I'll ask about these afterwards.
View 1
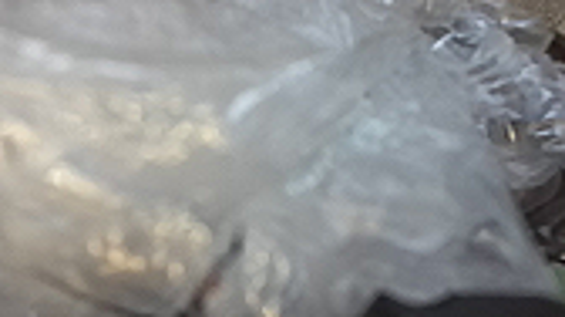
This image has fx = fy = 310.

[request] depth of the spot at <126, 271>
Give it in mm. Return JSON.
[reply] {"result_mm": 92}
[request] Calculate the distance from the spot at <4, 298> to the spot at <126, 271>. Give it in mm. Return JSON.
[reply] {"result_mm": 41}
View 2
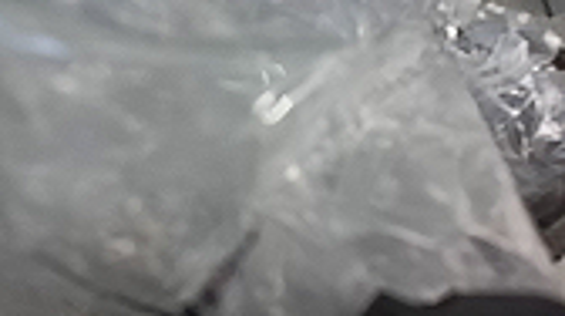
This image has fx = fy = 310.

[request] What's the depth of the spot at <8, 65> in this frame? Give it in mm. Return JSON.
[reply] {"result_mm": 129}
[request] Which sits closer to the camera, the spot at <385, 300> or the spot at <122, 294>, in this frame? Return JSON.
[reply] {"result": "spot at <385, 300>"}
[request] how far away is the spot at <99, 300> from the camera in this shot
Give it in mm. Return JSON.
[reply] {"result_mm": 101}
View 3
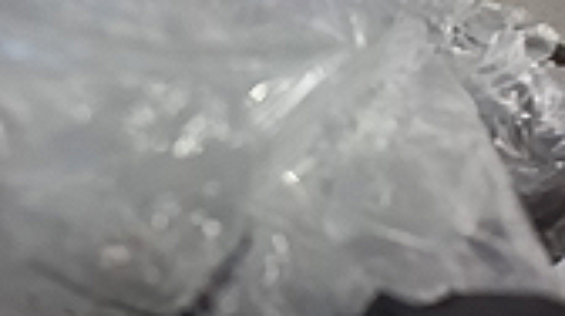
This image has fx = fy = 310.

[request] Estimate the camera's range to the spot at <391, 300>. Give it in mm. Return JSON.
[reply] {"result_mm": 84}
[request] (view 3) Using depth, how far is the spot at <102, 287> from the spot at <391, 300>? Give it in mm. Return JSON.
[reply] {"result_mm": 117}
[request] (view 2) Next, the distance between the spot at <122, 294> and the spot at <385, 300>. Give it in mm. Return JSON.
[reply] {"result_mm": 84}
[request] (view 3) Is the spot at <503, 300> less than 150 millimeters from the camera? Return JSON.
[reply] {"result": true}
